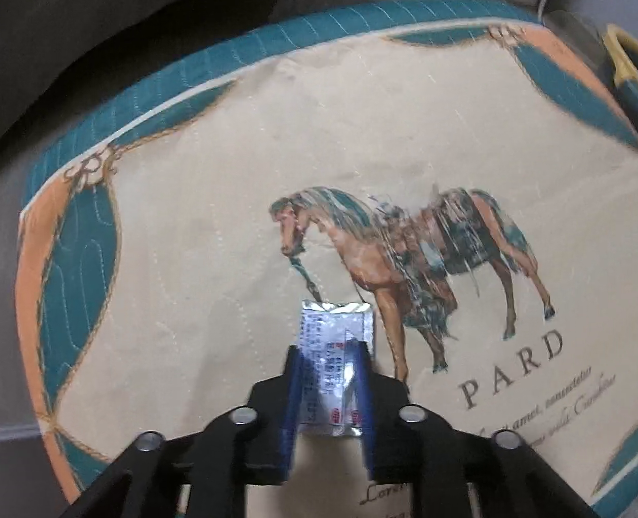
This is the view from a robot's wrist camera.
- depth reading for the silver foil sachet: 13 centimetres.
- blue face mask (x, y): No blue face mask in this image.
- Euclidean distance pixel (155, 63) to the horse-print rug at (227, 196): 62 centimetres.
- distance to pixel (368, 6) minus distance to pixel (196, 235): 3 centimetres.
